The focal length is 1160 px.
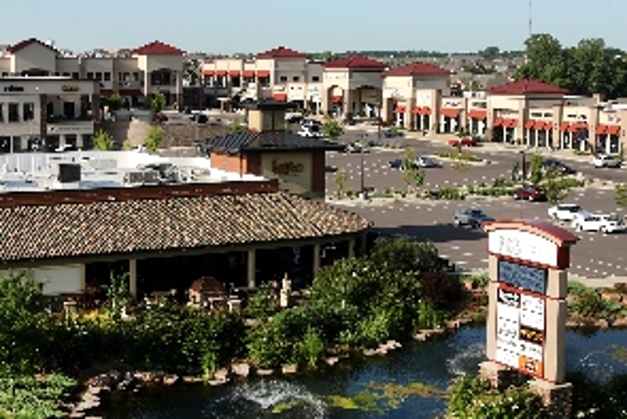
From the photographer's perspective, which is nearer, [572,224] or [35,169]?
[35,169]

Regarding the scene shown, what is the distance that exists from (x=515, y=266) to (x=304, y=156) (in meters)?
24.3

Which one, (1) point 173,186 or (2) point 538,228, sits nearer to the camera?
(2) point 538,228

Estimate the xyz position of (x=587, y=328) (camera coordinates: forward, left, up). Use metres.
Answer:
(46.15, -10.80, -4.70)

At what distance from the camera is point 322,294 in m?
44.3

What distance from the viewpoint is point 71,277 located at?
42.8 m

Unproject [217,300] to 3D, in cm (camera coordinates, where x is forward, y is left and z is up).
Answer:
(4400, 365, -349)

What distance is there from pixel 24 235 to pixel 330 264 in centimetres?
1246

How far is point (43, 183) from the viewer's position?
1943 inches

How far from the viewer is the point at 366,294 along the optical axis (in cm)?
4426

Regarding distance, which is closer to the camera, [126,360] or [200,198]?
[126,360]

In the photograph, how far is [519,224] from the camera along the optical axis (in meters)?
31.4

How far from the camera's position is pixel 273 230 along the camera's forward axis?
4716 centimetres

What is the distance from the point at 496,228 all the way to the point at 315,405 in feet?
25.4

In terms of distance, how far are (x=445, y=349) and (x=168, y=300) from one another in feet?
33.7

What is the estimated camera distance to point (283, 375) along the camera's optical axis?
38021mm

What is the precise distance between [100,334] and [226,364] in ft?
14.0

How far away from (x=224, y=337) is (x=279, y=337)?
1.89 m

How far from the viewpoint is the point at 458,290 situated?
4745 centimetres

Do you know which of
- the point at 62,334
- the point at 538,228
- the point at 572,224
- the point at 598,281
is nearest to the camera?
the point at 538,228

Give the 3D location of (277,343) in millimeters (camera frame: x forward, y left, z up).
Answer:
(38945, 1224, -4509)

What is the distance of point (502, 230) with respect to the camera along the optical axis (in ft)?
105

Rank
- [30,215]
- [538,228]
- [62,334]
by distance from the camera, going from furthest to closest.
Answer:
[30,215], [62,334], [538,228]
